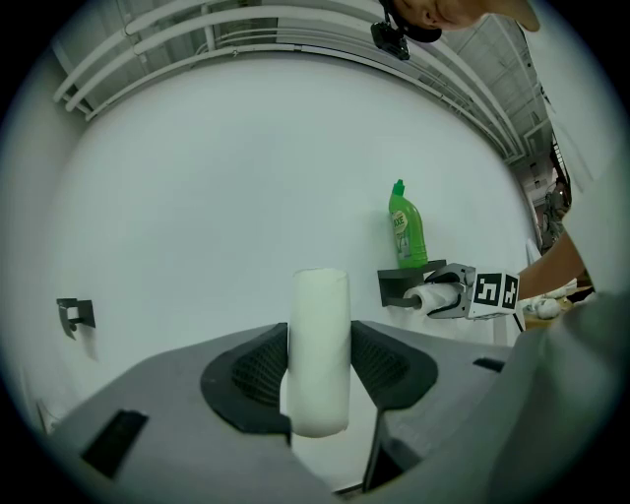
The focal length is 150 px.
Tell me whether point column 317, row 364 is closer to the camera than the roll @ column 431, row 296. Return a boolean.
True
